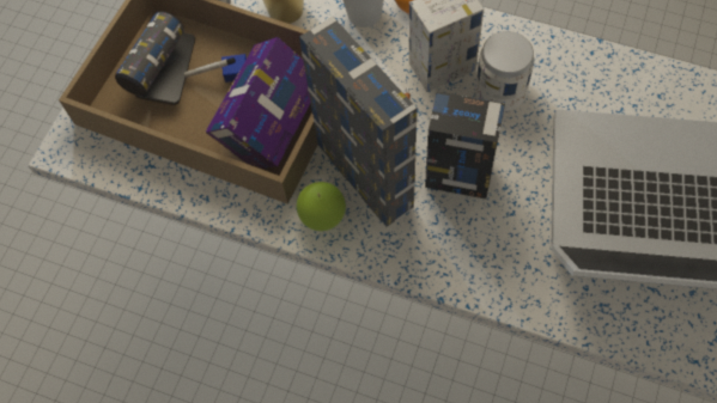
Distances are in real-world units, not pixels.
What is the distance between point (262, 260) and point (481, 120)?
1212 mm

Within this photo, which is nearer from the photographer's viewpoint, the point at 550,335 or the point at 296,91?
the point at 550,335

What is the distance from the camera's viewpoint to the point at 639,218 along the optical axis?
1317 mm

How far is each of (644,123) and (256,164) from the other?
60.8cm

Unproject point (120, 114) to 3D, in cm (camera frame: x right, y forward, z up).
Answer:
(-38.4, 144.4, 14.1)

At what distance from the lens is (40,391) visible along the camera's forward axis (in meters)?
2.198

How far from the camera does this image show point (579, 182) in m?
1.347

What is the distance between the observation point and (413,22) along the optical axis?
1.341 metres

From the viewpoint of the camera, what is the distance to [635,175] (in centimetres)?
134.7

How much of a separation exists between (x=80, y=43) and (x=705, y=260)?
1971mm

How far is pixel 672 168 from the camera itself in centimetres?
135.1

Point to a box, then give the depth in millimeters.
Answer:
(462, 144), 1218 millimeters

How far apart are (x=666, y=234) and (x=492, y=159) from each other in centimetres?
29.4

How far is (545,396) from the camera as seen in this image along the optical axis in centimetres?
213.7

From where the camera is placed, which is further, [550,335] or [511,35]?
[511,35]

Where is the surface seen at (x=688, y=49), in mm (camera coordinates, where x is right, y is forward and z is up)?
(951, 2533, 437)

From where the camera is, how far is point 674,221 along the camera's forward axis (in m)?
1.312
